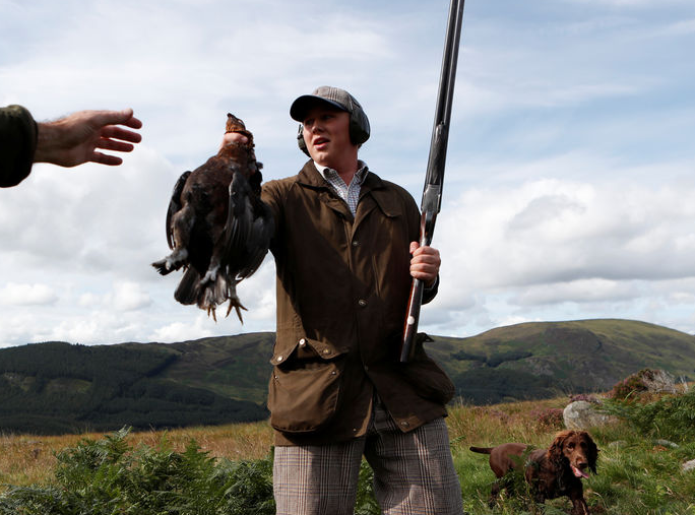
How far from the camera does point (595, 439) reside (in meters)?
9.28

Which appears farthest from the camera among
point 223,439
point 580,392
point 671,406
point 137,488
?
point 580,392

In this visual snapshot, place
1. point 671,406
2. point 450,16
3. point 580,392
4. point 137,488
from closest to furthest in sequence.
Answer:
point 450,16
point 137,488
point 671,406
point 580,392

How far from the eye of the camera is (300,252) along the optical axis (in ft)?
10.7

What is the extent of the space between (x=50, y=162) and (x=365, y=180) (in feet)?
6.20

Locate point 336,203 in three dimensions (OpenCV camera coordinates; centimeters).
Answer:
(-6, -31, 344)

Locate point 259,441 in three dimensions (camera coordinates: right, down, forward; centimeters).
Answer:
(-170, 355, 1149)

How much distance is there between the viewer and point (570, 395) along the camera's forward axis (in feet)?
46.2

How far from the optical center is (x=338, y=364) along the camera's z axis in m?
3.12

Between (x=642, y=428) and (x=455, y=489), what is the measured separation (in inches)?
245

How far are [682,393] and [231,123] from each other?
749cm

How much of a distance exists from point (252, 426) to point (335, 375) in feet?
46.1

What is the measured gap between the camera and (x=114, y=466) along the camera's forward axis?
473 centimetres

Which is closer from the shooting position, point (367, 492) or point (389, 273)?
point (389, 273)

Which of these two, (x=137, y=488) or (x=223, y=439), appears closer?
(x=137, y=488)

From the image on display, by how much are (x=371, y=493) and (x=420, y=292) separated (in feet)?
6.51

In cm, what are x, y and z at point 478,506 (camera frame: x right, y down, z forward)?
(130, 248, 601)

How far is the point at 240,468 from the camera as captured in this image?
4.77 m

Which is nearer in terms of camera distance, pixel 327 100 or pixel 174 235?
pixel 174 235

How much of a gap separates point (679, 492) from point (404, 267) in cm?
448

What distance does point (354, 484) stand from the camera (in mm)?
3187

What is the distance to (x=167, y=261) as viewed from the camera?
8.16 feet

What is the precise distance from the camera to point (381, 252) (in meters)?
3.44
